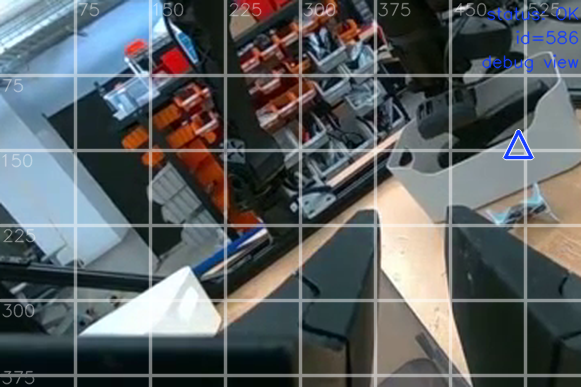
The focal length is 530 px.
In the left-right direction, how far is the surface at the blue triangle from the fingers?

13.8 centimetres right

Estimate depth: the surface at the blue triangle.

About 48.9 centimetres

